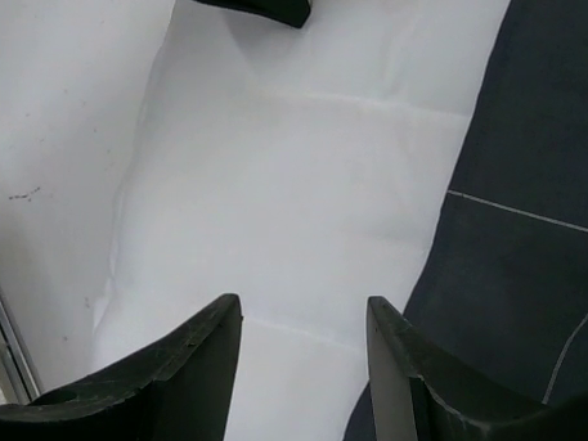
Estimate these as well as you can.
The white pillow at column 299, row 193 is at a depth of 27.1 cm.
Judging by eye, the surface at column 297, row 288 is 26.5 cm from the camera.
Depth-wise, of the surface at column 248, row 67 and the surface at column 387, row 139, the nearer is the surface at column 387, row 139.
